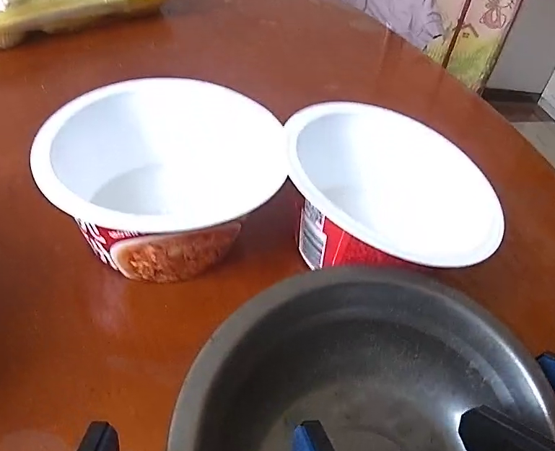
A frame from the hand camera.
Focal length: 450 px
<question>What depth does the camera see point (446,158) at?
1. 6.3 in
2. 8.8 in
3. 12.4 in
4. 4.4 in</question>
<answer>2</answer>
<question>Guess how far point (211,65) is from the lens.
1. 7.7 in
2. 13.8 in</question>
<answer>2</answer>
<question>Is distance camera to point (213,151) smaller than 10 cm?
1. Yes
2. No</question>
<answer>2</answer>
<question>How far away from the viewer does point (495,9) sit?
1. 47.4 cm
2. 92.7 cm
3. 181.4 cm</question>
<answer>3</answer>
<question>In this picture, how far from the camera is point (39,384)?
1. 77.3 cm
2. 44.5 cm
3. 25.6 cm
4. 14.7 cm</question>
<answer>4</answer>
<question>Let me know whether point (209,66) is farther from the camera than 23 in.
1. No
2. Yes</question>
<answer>1</answer>
